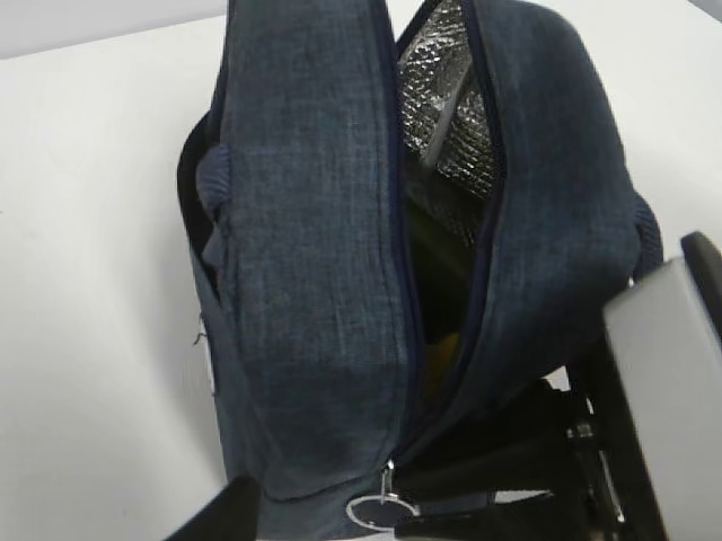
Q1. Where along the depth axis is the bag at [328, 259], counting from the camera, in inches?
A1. 5.2

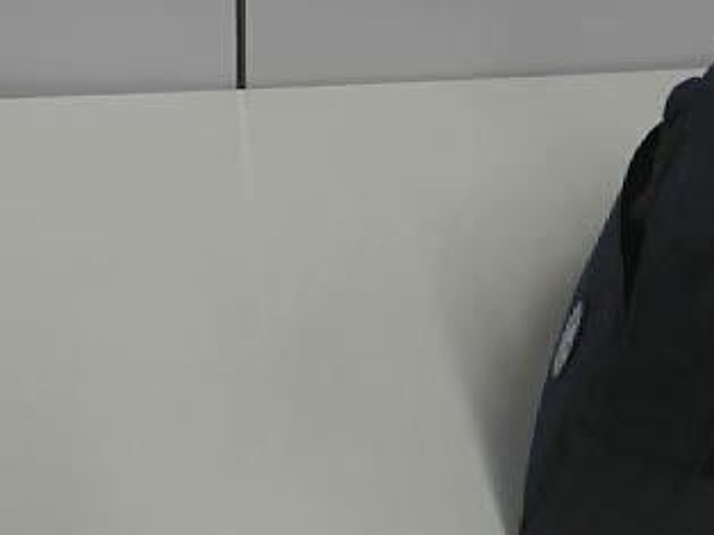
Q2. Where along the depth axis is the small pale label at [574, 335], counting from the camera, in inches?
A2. 15.4

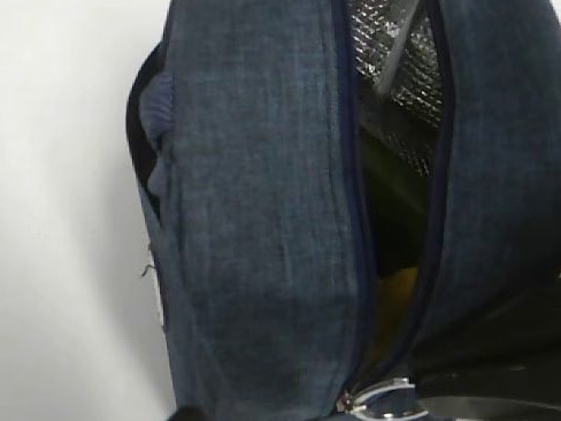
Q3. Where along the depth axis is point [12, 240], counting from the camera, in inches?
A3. 12.8

